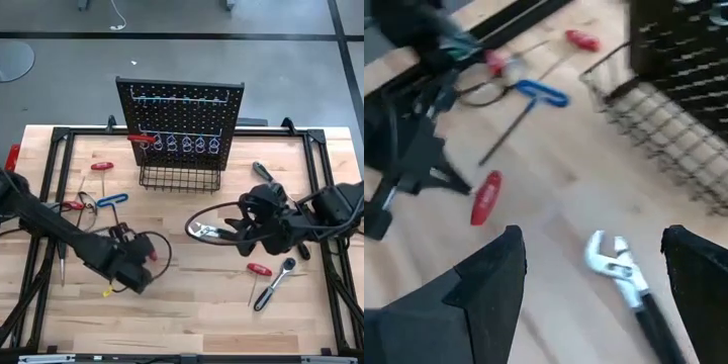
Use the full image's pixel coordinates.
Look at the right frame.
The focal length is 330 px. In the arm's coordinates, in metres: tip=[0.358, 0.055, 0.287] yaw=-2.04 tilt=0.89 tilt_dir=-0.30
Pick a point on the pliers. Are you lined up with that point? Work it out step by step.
Pliers: at (625, 278)
Going straight down, the gripper lands at: (630, 328)
Offset right in the picture: about -0.001 m
Offset up in the picture: about 0.052 m
Picture right, in the arm's axes = (cos(yaw), sin(yaw)) = (cos(-2.04), sin(-2.04)) = (-0.452, -0.892)
Picture up, in the arm's axes = (-sin(yaw), cos(yaw)) = (0.892, -0.452)
Move = offset right * picture right + offset up * picture up = -0.001 * (-0.452, -0.892) + 0.052 * (0.892, -0.452) = (0.047, -0.023) m
Target = tip + move = (0.358, 0.055) + (0.047, -0.023) = (0.405, 0.032) m
Length of the move = sqrt(0.047^2 + (-0.023)^2) = 0.052 m
Lined up (within 0.02 m)? 0.052 >= 0.02, so no
